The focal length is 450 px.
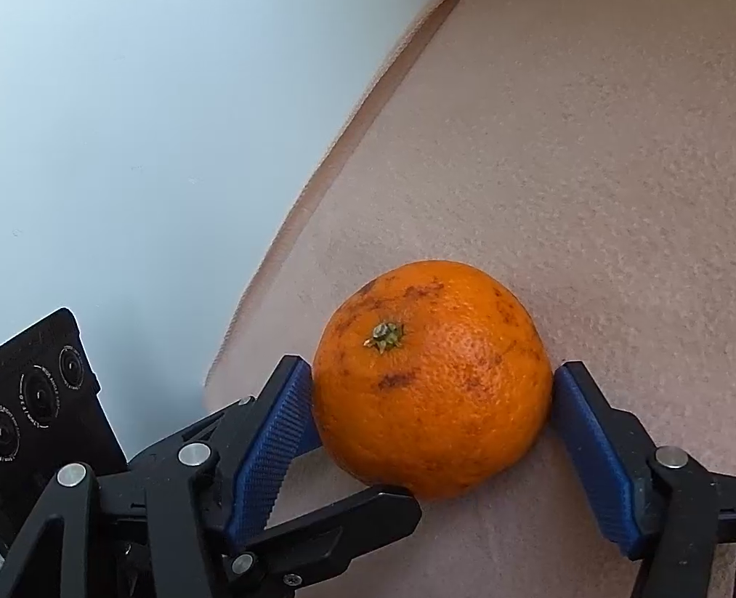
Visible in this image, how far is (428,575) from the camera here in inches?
5.15

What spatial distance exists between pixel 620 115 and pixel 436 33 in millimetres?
162

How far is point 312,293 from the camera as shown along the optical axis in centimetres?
24.4

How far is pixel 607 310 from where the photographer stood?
117 mm

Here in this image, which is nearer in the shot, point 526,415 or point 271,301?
point 526,415

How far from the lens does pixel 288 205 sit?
0.963 ft

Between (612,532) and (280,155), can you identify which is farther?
(280,155)

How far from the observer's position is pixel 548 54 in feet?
0.544

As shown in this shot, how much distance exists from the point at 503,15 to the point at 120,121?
22.6cm

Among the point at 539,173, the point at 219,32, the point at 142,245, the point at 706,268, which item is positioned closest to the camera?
the point at 706,268

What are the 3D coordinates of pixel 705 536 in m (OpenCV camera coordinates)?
(0.050, 0.040, 0.048)

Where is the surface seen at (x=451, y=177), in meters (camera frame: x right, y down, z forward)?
(0.036, -0.053, 0.190)

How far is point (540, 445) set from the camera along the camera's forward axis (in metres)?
0.120

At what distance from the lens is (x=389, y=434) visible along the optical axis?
10.7cm

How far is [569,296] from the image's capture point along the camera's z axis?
12.8cm

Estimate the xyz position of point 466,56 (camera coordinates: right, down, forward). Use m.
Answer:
(0.051, -0.131, 0.213)

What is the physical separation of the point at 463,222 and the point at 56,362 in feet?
0.574

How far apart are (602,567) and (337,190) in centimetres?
23.3

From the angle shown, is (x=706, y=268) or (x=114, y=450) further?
(x=114, y=450)

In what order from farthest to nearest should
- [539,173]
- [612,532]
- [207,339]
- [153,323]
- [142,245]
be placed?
[207,339], [153,323], [142,245], [539,173], [612,532]

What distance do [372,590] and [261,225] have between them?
0.228 meters

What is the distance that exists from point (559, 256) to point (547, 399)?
49 mm

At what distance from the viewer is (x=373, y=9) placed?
24.1cm
